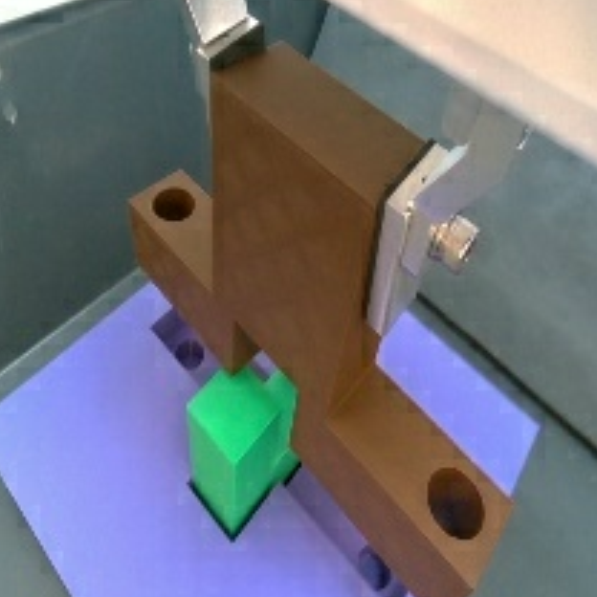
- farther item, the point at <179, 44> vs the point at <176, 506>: the point at <179, 44>
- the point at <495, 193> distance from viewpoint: 36.9 centimeters
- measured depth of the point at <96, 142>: 31.5 centimeters
